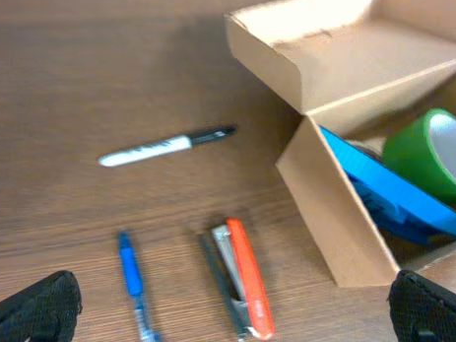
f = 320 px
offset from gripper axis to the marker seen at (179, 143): left 59mm, down 43mm
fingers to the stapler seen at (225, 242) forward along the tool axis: 160mm
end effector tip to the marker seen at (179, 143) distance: 243mm
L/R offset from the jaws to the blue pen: left 88mm
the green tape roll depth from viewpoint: 276mm
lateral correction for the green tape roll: right
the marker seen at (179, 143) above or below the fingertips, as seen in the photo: above
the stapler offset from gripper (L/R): left 11mm
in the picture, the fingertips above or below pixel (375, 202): below
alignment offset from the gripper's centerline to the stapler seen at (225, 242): left 11mm, down 111mm
